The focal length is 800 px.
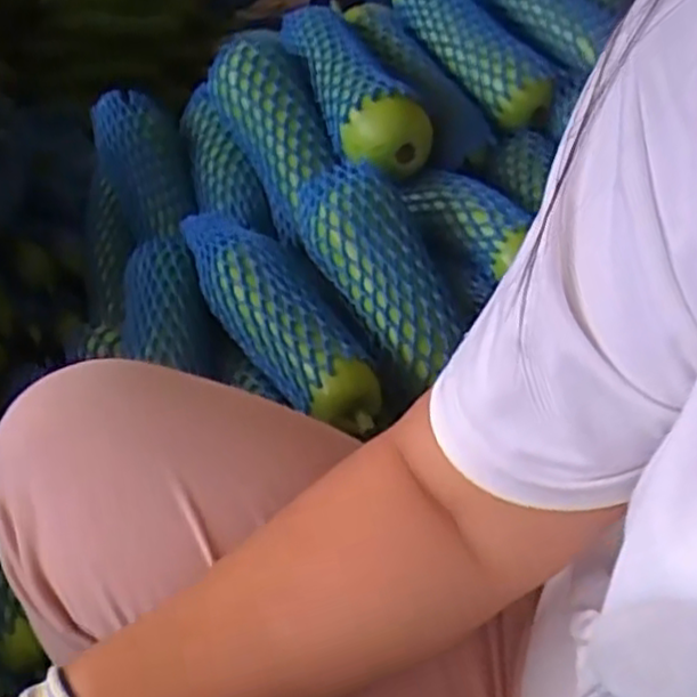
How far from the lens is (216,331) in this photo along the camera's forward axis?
651mm

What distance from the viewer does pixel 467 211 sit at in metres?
0.67

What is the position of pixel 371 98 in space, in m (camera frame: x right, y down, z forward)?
(0.019, -0.211, 0.682)

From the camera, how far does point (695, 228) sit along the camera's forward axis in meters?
0.22

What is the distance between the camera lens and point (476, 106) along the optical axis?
0.76 metres

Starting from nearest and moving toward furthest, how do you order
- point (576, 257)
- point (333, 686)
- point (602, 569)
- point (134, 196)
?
point (576, 257)
point (333, 686)
point (602, 569)
point (134, 196)

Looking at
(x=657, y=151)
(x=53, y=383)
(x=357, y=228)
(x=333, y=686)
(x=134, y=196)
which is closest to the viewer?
(x=657, y=151)

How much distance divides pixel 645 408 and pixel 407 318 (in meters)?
0.36

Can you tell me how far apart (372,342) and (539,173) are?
23.4cm

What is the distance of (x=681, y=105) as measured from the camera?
0.721 feet

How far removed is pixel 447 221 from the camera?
0.69m

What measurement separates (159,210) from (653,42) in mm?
615

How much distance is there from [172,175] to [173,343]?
23.0 cm

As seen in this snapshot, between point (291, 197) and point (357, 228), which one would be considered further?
point (291, 197)

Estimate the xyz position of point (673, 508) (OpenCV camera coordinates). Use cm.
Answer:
(8.9, 4.4, 22.4)

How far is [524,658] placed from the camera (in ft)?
1.27

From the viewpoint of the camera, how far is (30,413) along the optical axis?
0.42 m

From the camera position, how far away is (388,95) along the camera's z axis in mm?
687

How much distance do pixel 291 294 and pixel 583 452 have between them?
1.222ft

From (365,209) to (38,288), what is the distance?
0.36 meters

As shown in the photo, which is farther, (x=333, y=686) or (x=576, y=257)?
(x=333, y=686)

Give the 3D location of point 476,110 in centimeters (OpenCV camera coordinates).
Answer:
(11.8, -22.1, 75.3)

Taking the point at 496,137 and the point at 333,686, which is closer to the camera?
the point at 333,686
